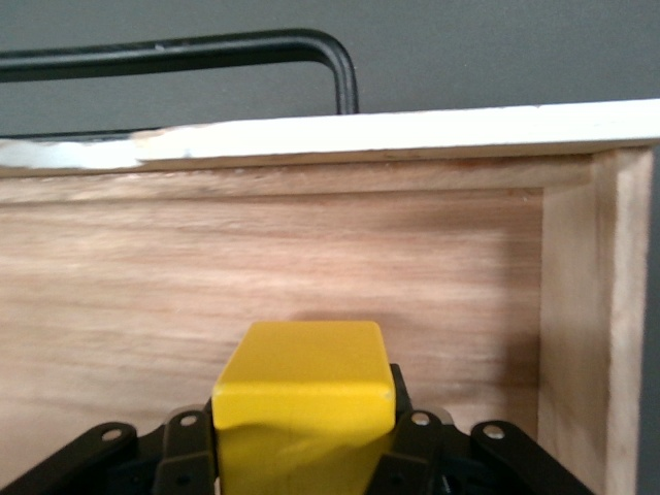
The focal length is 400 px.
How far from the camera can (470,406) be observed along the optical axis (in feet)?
0.596

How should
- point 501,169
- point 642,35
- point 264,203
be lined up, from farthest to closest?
point 642,35, point 264,203, point 501,169

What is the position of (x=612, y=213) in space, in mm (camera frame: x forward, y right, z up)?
(117, 83, 10)

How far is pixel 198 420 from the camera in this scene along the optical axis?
11.8 centimetres

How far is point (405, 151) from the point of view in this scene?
0.106 metres

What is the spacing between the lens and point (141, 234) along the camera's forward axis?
185 millimetres

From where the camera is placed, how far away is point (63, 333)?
197mm

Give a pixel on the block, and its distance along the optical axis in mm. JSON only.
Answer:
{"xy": [305, 398], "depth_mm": 103}

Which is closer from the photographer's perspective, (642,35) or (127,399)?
(127,399)

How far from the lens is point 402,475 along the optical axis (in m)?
0.086

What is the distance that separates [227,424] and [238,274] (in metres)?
0.086

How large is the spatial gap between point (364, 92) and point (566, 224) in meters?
0.157

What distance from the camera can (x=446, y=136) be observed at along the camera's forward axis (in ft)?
0.322

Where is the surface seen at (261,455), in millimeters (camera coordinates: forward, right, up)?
(107, -19, -55)

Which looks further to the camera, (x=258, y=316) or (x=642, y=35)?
(x=642, y=35)

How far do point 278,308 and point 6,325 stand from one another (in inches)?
5.57

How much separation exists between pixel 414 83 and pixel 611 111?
0.175 meters

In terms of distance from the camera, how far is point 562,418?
15.5 centimetres
